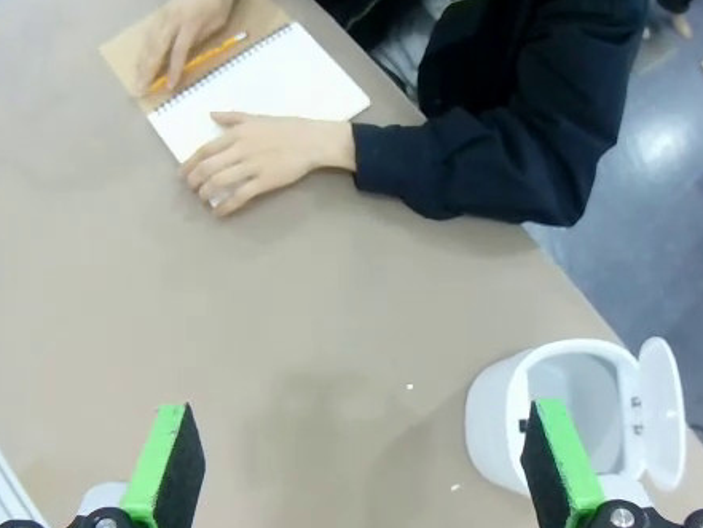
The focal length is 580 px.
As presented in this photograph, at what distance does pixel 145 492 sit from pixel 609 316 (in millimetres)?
1612

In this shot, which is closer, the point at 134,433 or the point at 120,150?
the point at 134,433

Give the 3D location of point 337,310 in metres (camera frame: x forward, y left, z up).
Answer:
(0.575, 0.015, -0.046)

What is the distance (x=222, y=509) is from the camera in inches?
20.33

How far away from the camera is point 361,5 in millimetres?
725

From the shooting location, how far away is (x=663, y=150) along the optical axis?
5.512 feet

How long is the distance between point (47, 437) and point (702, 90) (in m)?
2.169

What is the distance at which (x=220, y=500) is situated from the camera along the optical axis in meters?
0.519

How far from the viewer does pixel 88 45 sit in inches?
25.33

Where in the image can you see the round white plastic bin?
(581,405)

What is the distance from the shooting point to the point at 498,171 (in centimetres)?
54.1

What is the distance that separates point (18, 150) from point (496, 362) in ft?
1.946

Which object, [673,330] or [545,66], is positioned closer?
[545,66]

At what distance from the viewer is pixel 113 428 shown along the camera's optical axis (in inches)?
20.87

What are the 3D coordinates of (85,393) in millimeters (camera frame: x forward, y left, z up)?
(537, 272, -128)

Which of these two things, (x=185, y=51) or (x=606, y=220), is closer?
(x=185, y=51)

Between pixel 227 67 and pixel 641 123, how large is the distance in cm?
154.2

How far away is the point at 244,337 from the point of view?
1.847 feet
